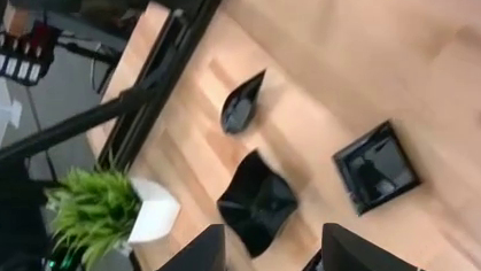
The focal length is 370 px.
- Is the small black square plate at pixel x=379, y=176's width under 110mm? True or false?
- True
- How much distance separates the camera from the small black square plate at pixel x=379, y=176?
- 325mm
